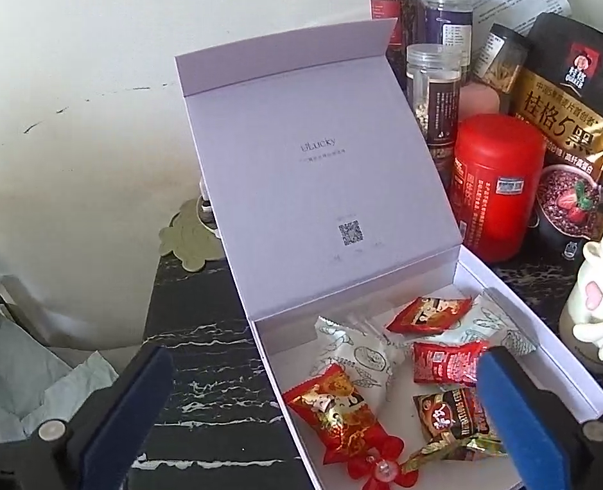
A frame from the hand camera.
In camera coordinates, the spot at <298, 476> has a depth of 27.9 centimeters.
